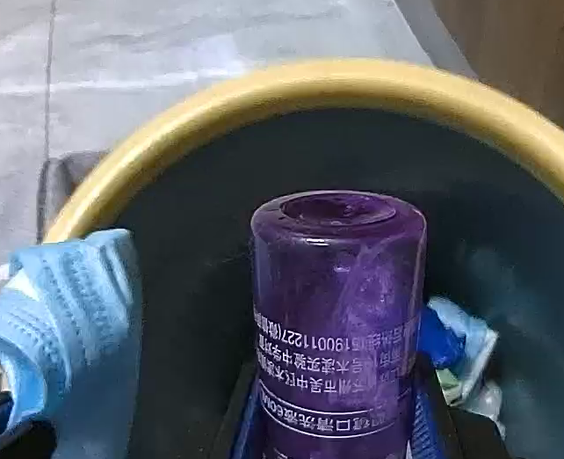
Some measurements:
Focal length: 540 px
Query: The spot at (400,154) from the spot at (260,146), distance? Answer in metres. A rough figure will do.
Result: My estimate is 0.06 m.
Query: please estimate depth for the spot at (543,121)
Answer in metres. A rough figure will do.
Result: The depth is 0.19 m.
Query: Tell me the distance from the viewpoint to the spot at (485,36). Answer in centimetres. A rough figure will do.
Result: Around 36 cm.
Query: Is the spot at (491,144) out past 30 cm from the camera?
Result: No.
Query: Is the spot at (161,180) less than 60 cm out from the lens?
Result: Yes.
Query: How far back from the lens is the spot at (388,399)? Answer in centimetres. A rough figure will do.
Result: That's 10 cm.
